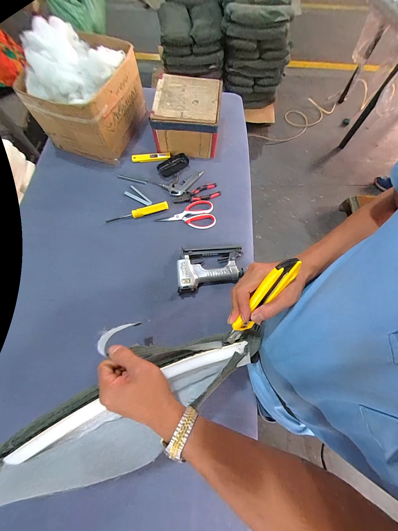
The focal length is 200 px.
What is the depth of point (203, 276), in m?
0.550
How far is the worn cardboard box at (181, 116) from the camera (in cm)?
70.0
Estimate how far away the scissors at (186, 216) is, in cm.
64.1
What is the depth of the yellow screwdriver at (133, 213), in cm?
63.9
